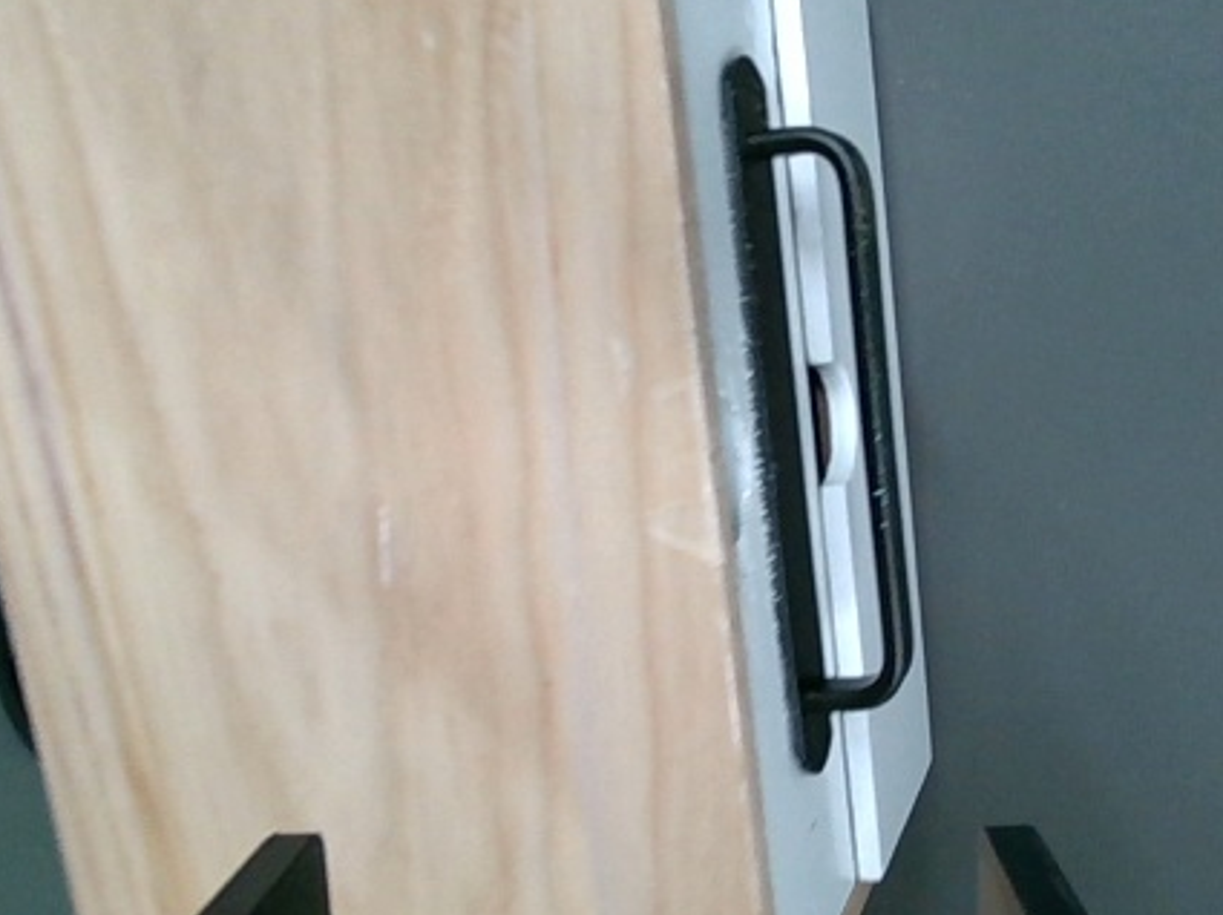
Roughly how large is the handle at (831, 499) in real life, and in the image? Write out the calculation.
Real size ≈ 16.5 cm
Endpoints: (798, 128), (851, 710)
Apparent size = √((851 - 798)² + (710 - 128)²) = 584 px
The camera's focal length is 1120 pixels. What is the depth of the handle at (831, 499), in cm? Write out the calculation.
Distance = focal length × real size / apparent size = 1120 × 16.5 / 584 = 31.6 cm
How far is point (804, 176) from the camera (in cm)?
33.1
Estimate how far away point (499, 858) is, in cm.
32.1
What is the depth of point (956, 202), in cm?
44.2
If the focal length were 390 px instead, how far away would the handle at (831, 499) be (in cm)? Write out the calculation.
Distance = focal length × real size / apparent size = 390 × 16.5 / 584 = 11.0 cm
